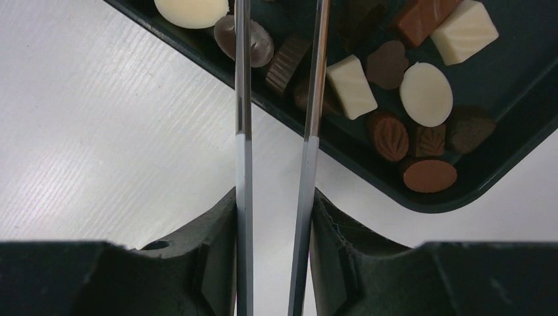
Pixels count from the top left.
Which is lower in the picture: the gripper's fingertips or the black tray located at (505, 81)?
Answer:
The gripper's fingertips
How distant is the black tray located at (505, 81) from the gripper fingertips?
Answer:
About 0.16 meters
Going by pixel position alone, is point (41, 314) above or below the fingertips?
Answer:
Below
